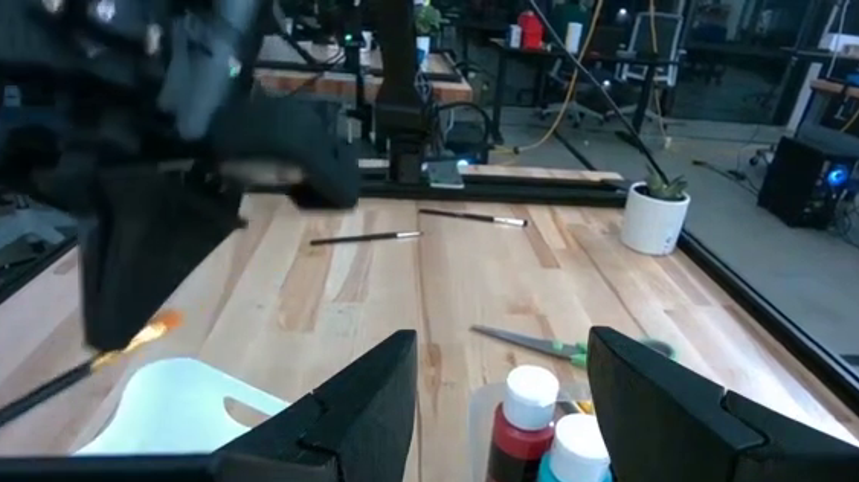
the red paint bottle at (x=524, y=412) alignment move from the gripper axis: right: 17 mm, down: 94 mm
fingertips to the red paint bottle at (x=524, y=412) along approach axis: 107 mm
